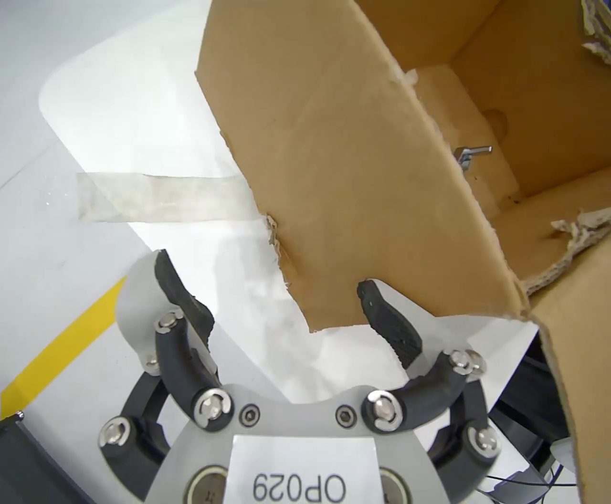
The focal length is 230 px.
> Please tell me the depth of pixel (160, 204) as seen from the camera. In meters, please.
The camera is 0.211 meters from pixel (160, 204).
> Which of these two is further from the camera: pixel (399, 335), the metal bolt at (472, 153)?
That's the metal bolt at (472, 153).
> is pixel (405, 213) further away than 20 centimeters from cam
Nope
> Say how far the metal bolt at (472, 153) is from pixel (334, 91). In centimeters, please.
Best guess: 27.3 centimeters.
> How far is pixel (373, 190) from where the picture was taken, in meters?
Its depth is about 0.106 meters.
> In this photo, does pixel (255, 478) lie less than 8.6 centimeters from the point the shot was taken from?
Yep
